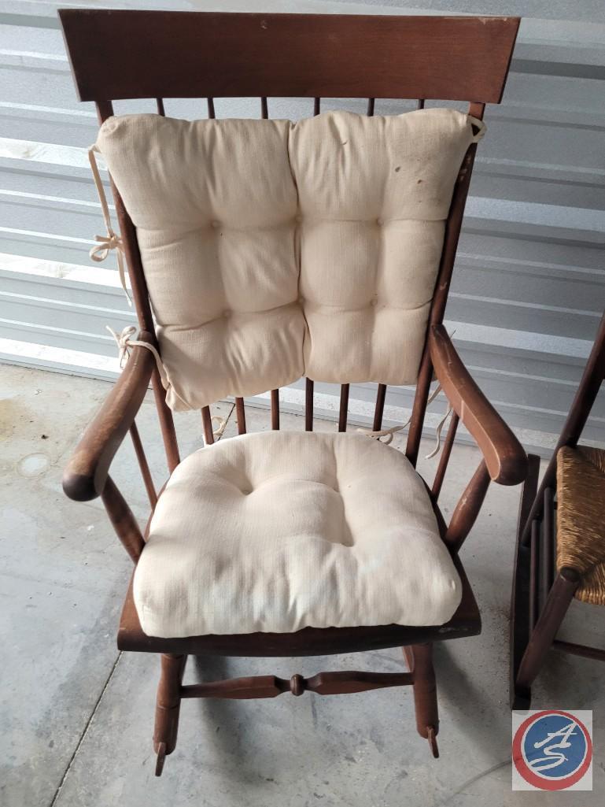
**How far into the scene is the dark wood chair frame seen at 290,72, counting from the camera in cm? Answer in a sentence.**
The dark wood chair frame seen at 290,72 sits about 110.5 centimetres away.

**How far into the scene is the chair back top rail seen at 289,73, counting from the camera in cm? Answer in a sentence.**
The chair back top rail seen at 289,73 sits about 110.6 centimetres away.

**How far into the scene is the cushion fabric tie seen at 110,235, counting from the camera in cm? Answer in a sentence.**
The cushion fabric tie seen at 110,235 sits about 115.5 centimetres away.

**How far into the scene is the spot at 208,266, counting from the camera in cm? Answer in a sentence.**
The spot at 208,266 sits about 116.9 centimetres away.

**How far into the scene is the cream seat cushion seen at 287,241, counting from the camera in cm? Answer in a sentence.**
The cream seat cushion seen at 287,241 sits about 118.2 centimetres away.

**How far into the scene is the spot at 450,66, counting from the camera in cm? Answer in a sentence.**
The spot at 450,66 sits about 109.4 centimetres away.

